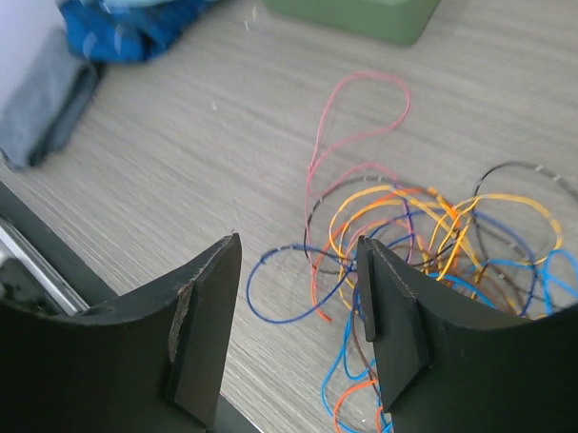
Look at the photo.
How much lateral travel brings the tool tip in line with the blue cloth at <105, 33> (cm)? Use signs: + is right. Answer: -23.1
how much further forward from the gripper tips to the blue cloth at <105, 33>
I need it in cm. Answer: 34.1
What is the depth value of the green tray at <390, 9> (cm)? Answer: 29.8
Is the arm lined up on the green tray, give or take 4 centimeters? True or false? Answer: False.
